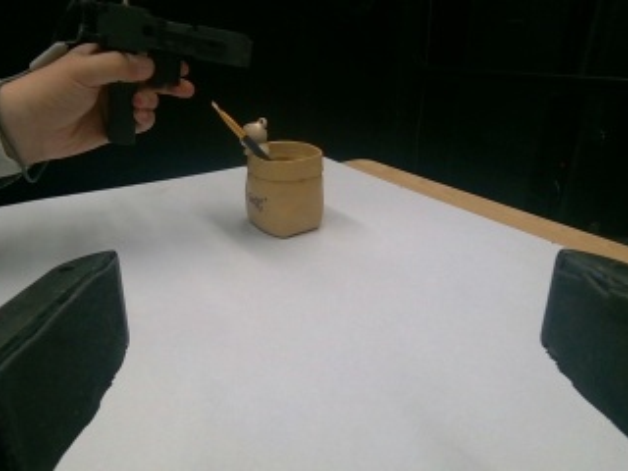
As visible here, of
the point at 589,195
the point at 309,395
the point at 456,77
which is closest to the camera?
the point at 309,395

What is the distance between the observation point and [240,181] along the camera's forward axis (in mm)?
571

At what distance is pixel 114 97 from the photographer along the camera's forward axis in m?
0.353

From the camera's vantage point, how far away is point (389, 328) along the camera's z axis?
0.289 metres

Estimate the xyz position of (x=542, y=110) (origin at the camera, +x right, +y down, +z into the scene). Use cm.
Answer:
(73.5, -40.2, 140.4)

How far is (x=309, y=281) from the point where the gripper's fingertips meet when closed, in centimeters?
23.1

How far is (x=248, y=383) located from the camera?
24.0 cm

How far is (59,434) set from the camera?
0.209 ft

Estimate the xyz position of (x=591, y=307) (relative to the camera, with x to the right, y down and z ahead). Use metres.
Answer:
(0.048, 0.012, 0.075)

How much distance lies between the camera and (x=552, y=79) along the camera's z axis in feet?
3.607

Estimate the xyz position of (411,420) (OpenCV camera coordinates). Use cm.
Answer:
(4.9, 9.5, 22.0)

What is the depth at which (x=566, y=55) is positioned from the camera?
4.897 feet

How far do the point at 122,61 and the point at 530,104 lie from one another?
140.0cm

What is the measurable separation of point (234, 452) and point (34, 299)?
0.534 feet

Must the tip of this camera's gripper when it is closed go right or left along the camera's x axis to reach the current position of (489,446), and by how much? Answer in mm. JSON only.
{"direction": "right", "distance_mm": 80}

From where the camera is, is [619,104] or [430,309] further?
[619,104]

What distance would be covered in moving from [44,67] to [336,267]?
28.6 centimetres

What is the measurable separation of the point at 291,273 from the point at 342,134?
1.009m

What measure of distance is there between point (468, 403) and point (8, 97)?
37.8cm

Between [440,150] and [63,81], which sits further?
[440,150]

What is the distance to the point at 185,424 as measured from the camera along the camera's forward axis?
21.3cm

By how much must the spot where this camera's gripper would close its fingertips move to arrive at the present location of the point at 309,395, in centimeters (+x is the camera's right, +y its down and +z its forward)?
(-0.6, 8.1, 12.1)

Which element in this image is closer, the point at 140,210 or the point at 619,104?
the point at 140,210

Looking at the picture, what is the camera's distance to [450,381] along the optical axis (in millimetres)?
245

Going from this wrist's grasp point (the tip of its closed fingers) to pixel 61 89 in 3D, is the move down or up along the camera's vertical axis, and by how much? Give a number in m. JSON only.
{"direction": "up", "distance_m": 0.119}

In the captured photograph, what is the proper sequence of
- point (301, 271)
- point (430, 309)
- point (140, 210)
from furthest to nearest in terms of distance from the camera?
point (140, 210)
point (301, 271)
point (430, 309)

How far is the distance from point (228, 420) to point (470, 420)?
0.123 metres
